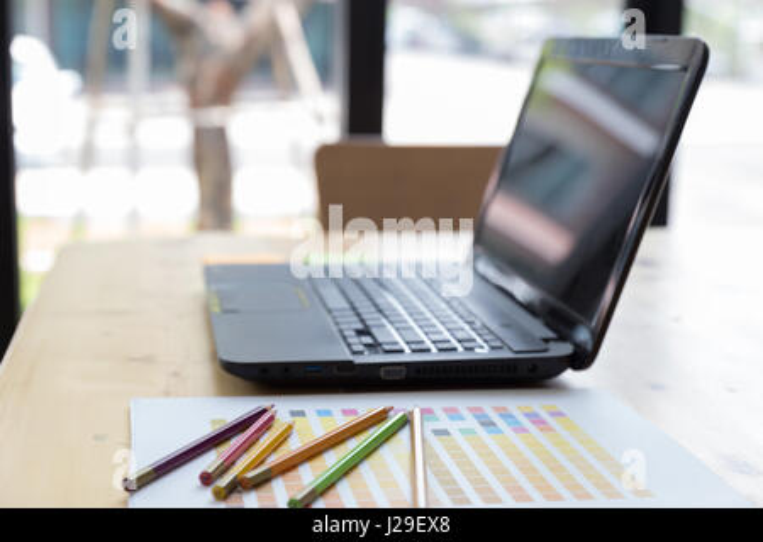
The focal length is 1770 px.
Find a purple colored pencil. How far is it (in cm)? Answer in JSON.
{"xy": [192, 449], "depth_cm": 110.7}
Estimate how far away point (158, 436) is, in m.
1.147
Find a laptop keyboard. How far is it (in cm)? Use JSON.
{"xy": [400, 317], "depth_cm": 137.4}
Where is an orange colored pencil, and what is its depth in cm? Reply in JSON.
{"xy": [312, 447], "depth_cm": 110.9}
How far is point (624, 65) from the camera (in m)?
1.379
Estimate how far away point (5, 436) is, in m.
1.150
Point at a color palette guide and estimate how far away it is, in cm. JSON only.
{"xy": [455, 451], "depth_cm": 112.3}
